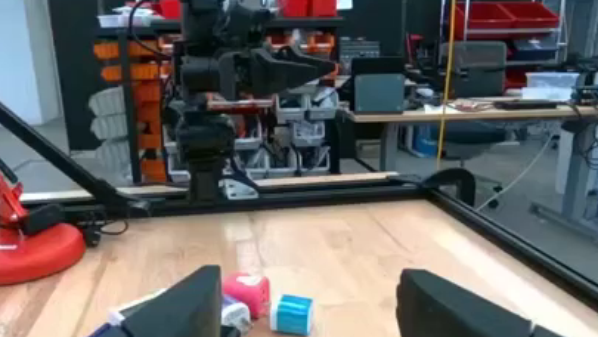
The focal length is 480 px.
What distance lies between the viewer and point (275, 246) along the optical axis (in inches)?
24.65

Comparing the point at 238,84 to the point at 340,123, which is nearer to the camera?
the point at 238,84

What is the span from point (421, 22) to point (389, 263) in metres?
4.843

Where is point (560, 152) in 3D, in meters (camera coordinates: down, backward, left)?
(-0.096, -3.346, -1.734)

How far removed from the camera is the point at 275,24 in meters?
2.349

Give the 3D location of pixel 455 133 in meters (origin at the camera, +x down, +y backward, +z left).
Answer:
(-0.216, -3.183, -0.994)

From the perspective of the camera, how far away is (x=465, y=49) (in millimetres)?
3348

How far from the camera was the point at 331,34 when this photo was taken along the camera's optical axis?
2.440 meters

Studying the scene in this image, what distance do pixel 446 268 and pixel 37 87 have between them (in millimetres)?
5372

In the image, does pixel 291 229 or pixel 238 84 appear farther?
pixel 291 229

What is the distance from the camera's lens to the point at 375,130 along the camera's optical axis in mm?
2880

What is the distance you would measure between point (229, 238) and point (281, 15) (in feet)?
6.380

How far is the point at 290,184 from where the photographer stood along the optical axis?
85.7cm

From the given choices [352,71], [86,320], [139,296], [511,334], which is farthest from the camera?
[352,71]

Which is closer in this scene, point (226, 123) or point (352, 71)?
point (226, 123)

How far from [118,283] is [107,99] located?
7.869 feet

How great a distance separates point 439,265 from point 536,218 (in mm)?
3122

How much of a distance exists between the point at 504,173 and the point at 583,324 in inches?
143.60

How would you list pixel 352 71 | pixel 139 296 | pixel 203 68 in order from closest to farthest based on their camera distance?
pixel 139 296 → pixel 203 68 → pixel 352 71

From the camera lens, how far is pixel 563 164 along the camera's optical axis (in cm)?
331.9

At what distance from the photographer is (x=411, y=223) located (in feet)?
2.301

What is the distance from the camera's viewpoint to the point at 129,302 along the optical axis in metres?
0.478

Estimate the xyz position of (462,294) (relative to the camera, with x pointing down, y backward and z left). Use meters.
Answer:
(0.023, -0.089, -0.030)
